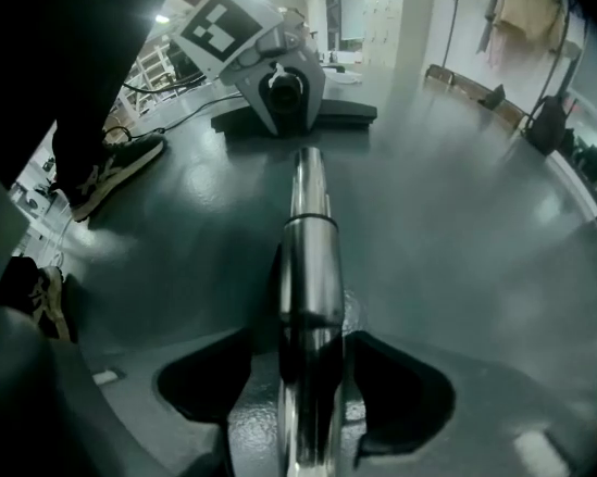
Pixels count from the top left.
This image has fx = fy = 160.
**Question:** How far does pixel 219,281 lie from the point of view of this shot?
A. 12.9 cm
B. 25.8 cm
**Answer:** A

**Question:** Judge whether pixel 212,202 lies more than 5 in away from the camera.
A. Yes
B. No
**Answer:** A

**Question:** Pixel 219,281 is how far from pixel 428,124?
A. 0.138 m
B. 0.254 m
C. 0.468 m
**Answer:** C

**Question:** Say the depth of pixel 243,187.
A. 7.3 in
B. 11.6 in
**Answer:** A

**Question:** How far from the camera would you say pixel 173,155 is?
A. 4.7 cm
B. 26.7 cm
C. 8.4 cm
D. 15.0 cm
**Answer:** B

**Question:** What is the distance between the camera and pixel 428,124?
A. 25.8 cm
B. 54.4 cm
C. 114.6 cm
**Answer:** A

